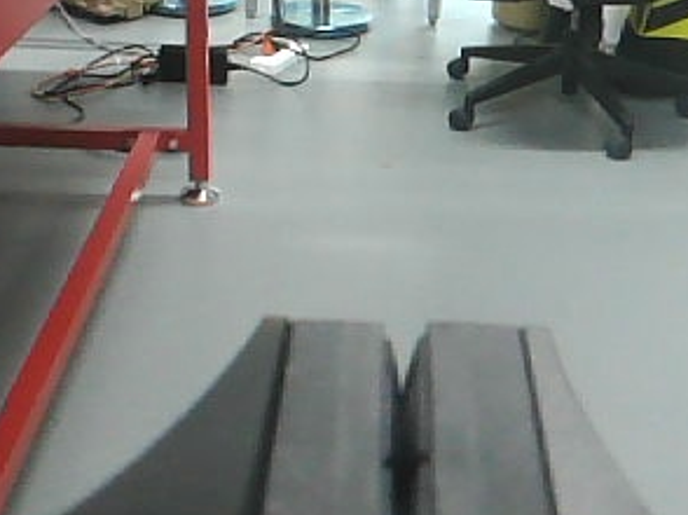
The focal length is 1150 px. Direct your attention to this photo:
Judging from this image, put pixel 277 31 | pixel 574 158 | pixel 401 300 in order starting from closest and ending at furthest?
pixel 401 300 → pixel 574 158 → pixel 277 31

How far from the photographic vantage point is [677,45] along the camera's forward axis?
290.8 cm

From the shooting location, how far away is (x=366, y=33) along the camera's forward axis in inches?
129.20

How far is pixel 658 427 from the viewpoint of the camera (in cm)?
164.9

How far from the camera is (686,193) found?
2351 mm

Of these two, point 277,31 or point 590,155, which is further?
point 277,31

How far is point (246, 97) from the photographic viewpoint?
280.6cm

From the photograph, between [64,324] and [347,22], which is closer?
[64,324]

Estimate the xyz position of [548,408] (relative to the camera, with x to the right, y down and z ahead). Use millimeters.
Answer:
(19, 14, 107)

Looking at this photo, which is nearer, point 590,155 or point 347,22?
point 590,155

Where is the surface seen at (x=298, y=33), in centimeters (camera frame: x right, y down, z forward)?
(-12.9, -63.8, 324.0)

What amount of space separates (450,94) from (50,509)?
1.661 meters

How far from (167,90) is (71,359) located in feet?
3.890

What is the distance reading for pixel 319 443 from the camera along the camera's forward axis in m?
0.100

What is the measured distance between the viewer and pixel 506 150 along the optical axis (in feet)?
8.287

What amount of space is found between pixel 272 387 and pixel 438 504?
22 millimetres

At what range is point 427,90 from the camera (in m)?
2.860

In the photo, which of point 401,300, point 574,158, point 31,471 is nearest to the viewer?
point 31,471

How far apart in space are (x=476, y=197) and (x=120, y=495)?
2242 mm

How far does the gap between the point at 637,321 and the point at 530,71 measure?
94.1 centimetres

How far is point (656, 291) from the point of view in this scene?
1.992 m

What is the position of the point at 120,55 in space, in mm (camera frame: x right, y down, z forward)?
(-589, -537, 3028)

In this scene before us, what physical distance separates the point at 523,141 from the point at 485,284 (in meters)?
0.682
